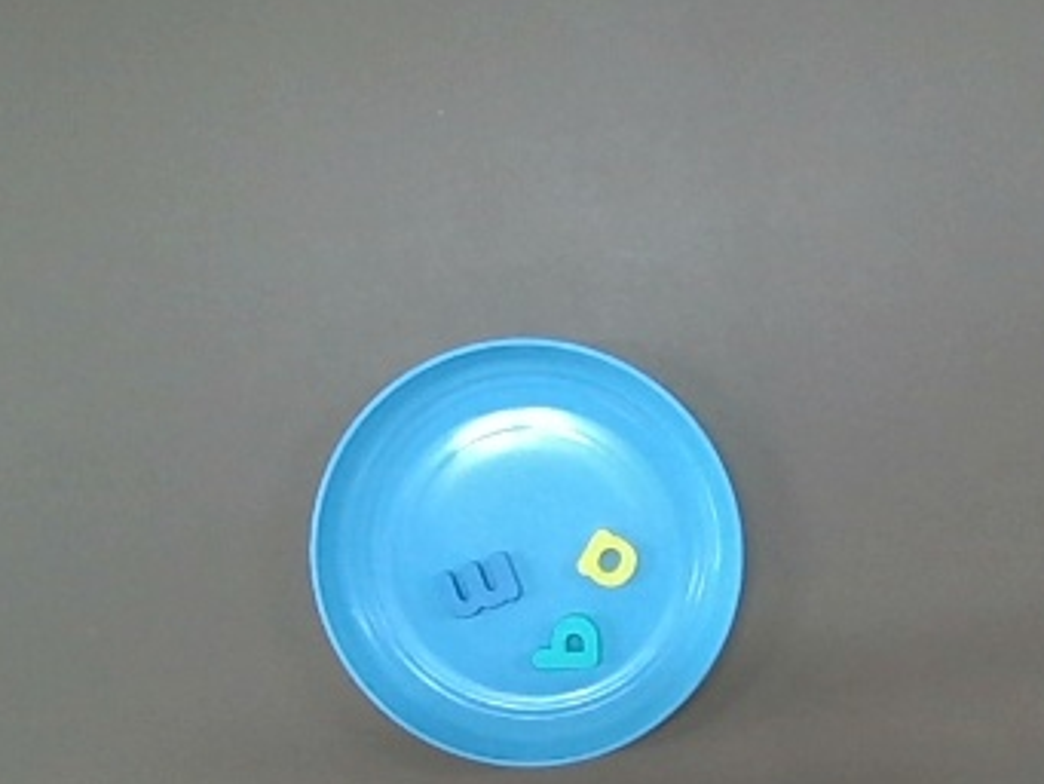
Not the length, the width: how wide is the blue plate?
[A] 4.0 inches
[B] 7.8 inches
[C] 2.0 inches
B
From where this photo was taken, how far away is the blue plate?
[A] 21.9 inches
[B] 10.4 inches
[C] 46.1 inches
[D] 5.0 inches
A
